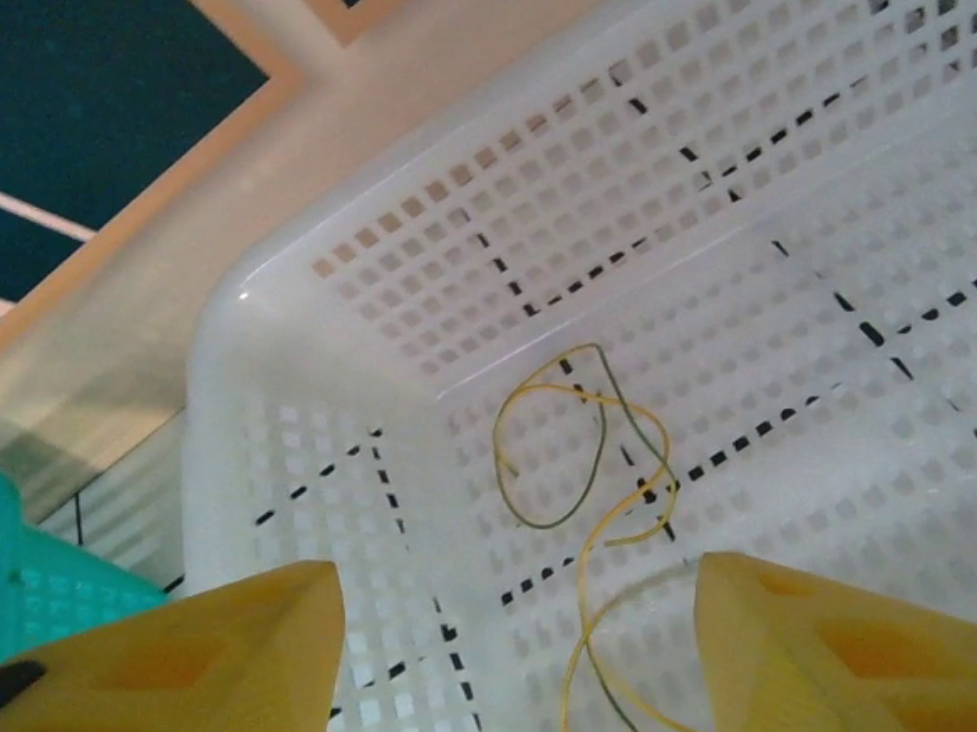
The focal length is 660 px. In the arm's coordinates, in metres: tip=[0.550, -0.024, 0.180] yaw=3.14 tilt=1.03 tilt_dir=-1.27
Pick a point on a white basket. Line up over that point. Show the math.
White basket: at (830, 349)
Going straight down, the gripper lands at: (728, 653)
Gap right in the image ≈ 0.054 m
Gap up in the image ≈ 0.097 m
Image right, in the arm's axes = (cos(yaw), sin(yaw)) = (cos(3.14), sin(3.14)) = (-1.000, 0.002)
Image up, in the arm's axes = (-sin(yaw), cos(yaw)) = (-0.002, -1.000)
Move = gap right · image right + gap up · image up = 0.054 · (-1.000, 0.002) + 0.097 · (-0.002, -1.000) = (-0.054, -0.097) m
Target = tip + move = (0.550, -0.024) + (-0.054, -0.097) = (0.496, -0.121) m
Length of the move = √((-0.054)² + (-0.097)²) = 0.111 m
Lined up already (within 0.02 m)? 0.111 ≥ 0.02, so no
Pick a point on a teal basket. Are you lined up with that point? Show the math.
Teal basket: at (37, 588)
Going straight down, the gripper lands at: (728, 653)
Gap right in the image ≈ -0.241 m
Gap up in the image ≈ 0.028 m
Image right, in the arm's axes = (cos(yaw), sin(yaw)) = (cos(3.14), sin(3.14)) = (-1.000, 0.002)
Image up, in the arm's axes = (-sin(yaw), cos(yaw)) = (-0.002, -1.000)
Move = gap right · image right + gap up · image up = -0.241 · (-1.000, 0.002) + 0.028 · (-0.002, -1.000) = (0.241, -0.028) m
Target = tip + move = (0.550, -0.024) + (0.241, -0.028) = (0.791, -0.052) m
Length of the move = √(0.241² + (-0.028)²) = 0.243 m
Lined up (within 0.02 m)? 0.243 ≥ 0.02, so no
